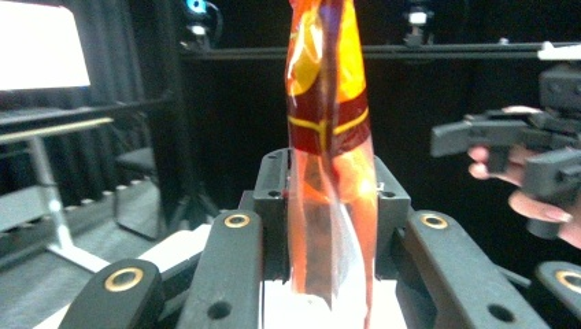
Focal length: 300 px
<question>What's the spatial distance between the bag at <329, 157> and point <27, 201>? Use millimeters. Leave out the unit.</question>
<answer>1877</answer>
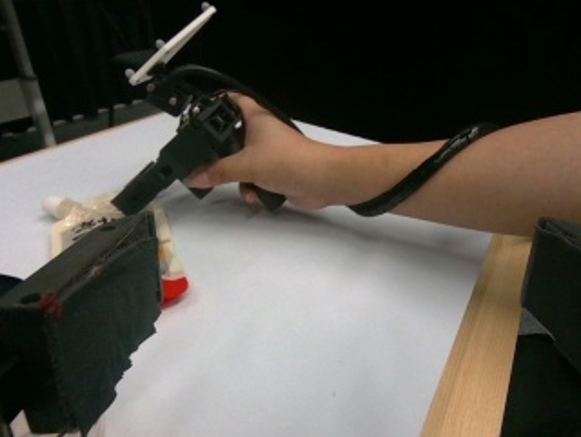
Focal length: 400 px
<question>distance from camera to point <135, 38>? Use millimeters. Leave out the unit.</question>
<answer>2422</answer>
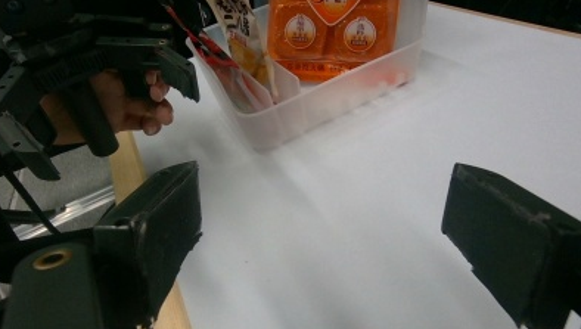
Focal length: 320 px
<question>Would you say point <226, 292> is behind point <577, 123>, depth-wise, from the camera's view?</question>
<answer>No</answer>
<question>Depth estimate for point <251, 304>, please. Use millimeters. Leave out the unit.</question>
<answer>215</answer>
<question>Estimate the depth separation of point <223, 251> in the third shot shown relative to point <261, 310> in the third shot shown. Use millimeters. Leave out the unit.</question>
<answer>39</answer>
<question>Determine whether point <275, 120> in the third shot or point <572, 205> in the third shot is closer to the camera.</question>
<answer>point <572, 205> in the third shot</answer>
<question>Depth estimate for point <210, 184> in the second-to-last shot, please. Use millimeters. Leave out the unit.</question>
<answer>353</answer>
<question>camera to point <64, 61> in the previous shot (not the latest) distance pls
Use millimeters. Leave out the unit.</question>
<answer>2146</answer>
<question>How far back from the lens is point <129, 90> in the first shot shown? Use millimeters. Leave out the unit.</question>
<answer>2250</answer>
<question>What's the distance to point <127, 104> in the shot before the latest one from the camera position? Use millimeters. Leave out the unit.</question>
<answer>2560</answer>
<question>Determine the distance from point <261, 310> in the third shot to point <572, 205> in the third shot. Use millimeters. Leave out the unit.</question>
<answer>228</answer>
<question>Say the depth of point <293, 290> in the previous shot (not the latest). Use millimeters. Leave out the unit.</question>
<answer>305</answer>
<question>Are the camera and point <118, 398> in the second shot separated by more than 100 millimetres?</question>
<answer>Yes</answer>
